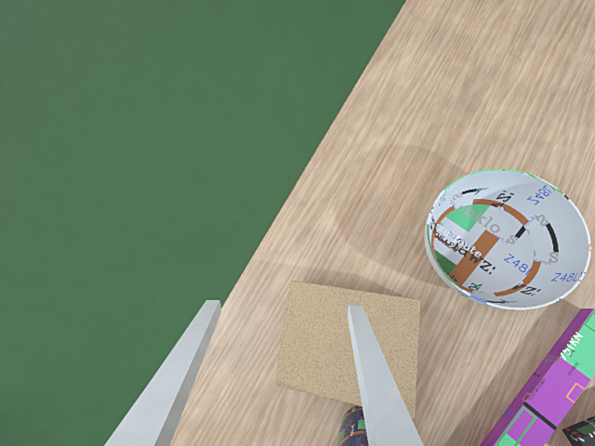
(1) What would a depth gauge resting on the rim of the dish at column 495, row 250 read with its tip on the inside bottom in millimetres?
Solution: 55
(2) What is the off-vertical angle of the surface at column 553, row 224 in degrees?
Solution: 18
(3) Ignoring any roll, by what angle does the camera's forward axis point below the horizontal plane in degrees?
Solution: 70
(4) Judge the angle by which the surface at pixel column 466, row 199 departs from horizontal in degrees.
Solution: 60
